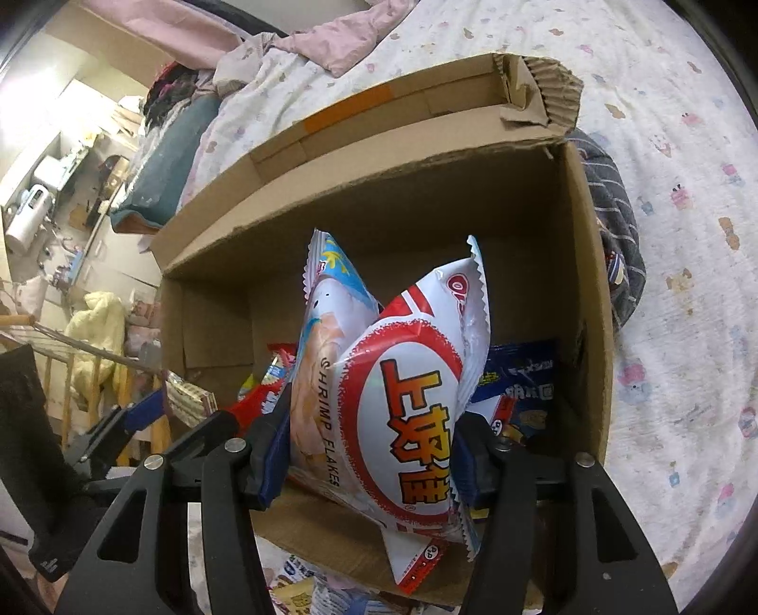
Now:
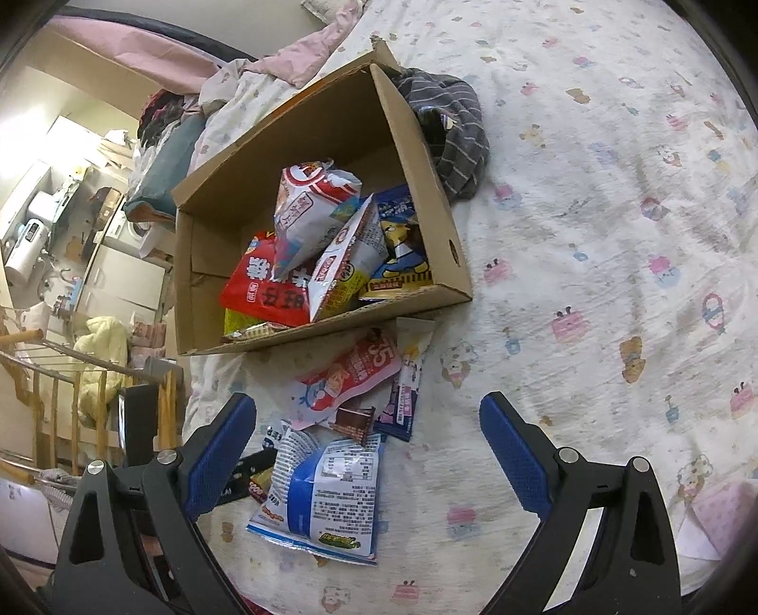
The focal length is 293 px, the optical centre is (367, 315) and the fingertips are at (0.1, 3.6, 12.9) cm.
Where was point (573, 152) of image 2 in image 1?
[714, 333]
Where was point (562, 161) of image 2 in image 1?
[700, 343]
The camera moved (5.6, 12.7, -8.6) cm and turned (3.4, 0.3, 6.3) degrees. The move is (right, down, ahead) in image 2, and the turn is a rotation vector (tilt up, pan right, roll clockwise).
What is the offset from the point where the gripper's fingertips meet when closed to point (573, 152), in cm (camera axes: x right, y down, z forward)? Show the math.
Same point in image 1: (714, 333)
Lens distortion: too large to triangulate
Estimated depth ≈ 16.9 cm
Right of the camera ≈ 17.1 cm
Down from the camera ≈ -13.5 cm
From the fingertips = (right, down, depth) − fingertips = (17.1, -13.5, 16.9) − (0.1, 3.6, 12.9) = (17.0, -17.1, 4.0) cm
If I closed now, would that point be between the fingertips? no
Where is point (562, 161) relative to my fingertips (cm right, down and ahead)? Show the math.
Same point in image 1: (700, 343)
Lens distortion: too large to triangulate
Estimated depth ≈ 17.6 cm
Right of the camera ≈ 16.0 cm
Down from the camera ≈ -12.6 cm
From the fingertips = (right, down, depth) − fingertips = (16.0, -12.6, 17.6) − (0.1, 3.6, 12.9) = (15.9, -16.2, 4.7) cm
If I closed now, would that point be between the fingertips? no
